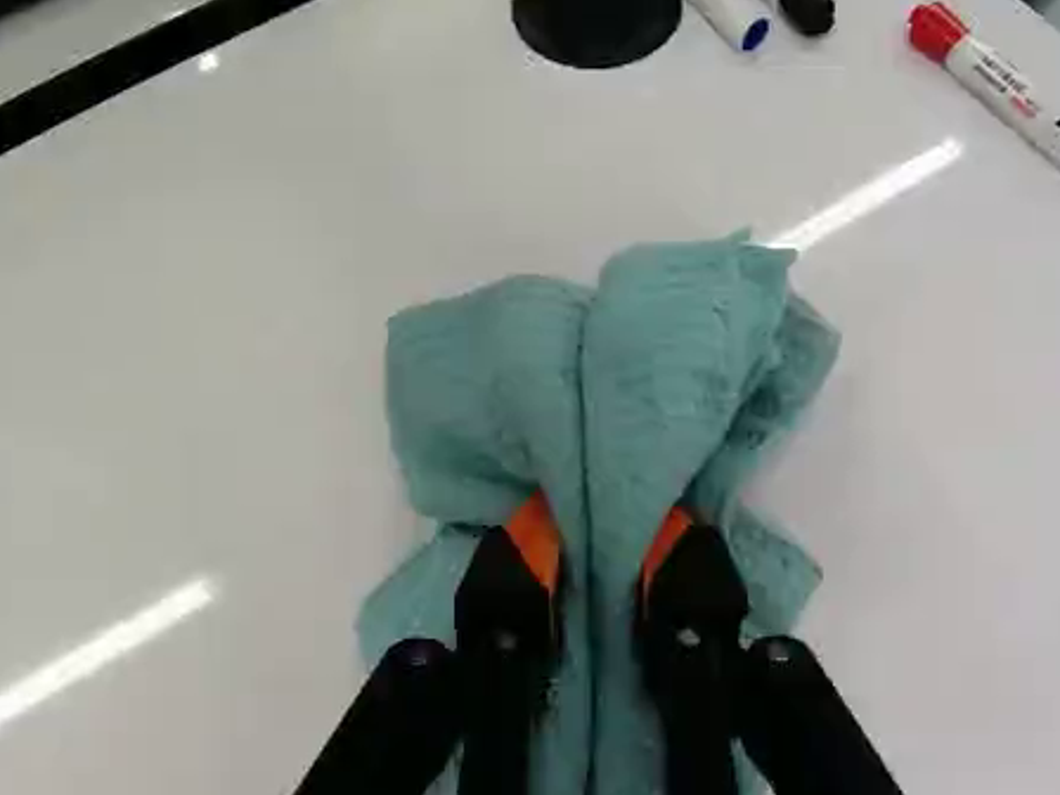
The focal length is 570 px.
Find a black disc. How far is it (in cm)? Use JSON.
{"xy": [595, 8], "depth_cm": 29.8}
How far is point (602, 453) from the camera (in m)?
0.128
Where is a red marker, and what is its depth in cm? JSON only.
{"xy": [938, 31], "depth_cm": 27.5}
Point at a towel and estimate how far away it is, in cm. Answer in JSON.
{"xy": [628, 398], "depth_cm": 13.1}
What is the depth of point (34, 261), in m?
0.255
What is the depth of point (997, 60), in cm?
26.5
